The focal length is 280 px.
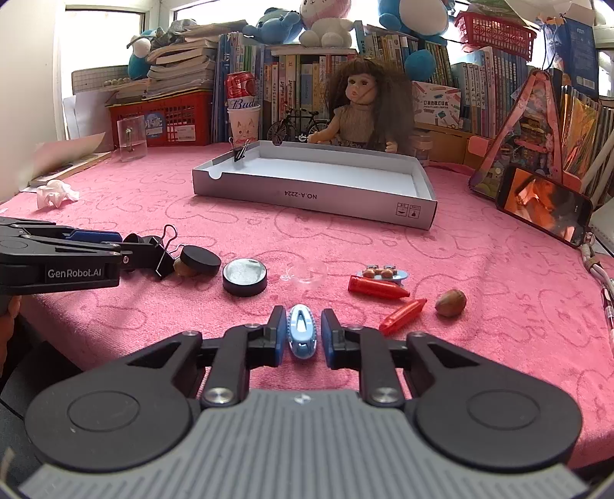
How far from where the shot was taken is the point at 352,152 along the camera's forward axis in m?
0.500

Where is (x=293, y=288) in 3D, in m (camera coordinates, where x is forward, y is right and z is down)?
(0.212, -0.007, 0.033)

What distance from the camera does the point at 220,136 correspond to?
695 millimetres

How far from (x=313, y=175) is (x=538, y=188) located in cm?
36.9

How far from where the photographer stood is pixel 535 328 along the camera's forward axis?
16.5 centimetres

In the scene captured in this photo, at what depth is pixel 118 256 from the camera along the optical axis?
14.1 cm

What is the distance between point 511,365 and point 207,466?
0.192 m

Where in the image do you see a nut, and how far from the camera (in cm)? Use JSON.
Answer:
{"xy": [451, 303], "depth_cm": 17.8}

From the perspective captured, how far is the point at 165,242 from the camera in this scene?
26.0 cm

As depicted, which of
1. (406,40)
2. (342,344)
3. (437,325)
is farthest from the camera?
(406,40)

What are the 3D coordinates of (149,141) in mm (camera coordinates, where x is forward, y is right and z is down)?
(720, -453, -304)

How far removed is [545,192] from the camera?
317 millimetres

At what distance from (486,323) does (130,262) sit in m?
0.264

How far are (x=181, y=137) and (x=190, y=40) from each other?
0.975 ft

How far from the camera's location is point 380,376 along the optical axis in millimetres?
64

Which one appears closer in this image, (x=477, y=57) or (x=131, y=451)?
(x=131, y=451)

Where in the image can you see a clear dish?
[307,273]

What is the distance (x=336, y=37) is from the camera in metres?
0.554

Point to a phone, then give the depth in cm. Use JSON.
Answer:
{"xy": [542, 209], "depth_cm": 32.2}

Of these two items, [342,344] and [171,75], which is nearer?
[342,344]
